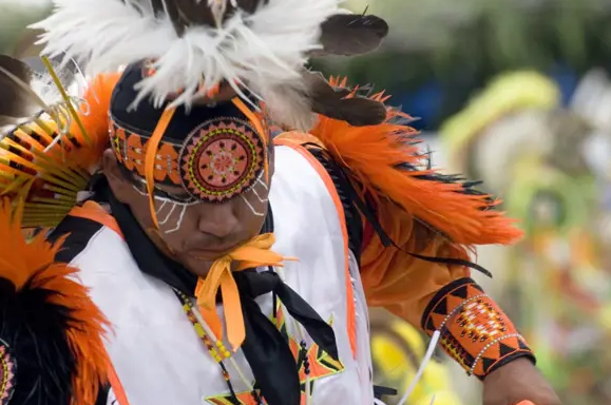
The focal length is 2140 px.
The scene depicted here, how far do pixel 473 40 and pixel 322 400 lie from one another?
1447 cm

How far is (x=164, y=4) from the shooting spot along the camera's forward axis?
3543 mm

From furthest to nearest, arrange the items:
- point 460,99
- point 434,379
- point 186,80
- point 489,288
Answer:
point 460,99 → point 489,288 → point 434,379 → point 186,80

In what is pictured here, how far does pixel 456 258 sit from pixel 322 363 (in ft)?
1.89

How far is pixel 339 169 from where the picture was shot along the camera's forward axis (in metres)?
4.78

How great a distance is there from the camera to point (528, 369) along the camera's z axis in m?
4.46

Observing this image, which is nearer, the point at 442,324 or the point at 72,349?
the point at 72,349

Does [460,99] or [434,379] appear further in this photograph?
[460,99]

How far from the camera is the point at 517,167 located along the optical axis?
1356 centimetres

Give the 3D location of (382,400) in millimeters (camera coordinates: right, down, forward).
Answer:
(190, 487, 5271)

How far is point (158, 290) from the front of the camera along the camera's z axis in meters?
4.07

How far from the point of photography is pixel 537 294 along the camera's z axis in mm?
13538

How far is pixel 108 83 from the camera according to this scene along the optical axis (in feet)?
13.9

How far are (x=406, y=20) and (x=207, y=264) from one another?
14696 mm

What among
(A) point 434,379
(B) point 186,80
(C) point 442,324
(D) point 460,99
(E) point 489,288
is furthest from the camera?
(D) point 460,99

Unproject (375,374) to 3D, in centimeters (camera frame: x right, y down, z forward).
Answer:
(27, 67, 837)

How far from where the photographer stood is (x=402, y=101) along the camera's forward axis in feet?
60.0

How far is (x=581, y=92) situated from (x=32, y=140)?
1485 cm

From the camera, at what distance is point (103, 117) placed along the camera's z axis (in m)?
4.19

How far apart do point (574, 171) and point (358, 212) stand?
30.7ft

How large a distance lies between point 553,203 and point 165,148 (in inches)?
398

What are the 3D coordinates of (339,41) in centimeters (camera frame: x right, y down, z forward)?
(6, -29, 382)

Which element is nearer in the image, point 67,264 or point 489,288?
point 67,264
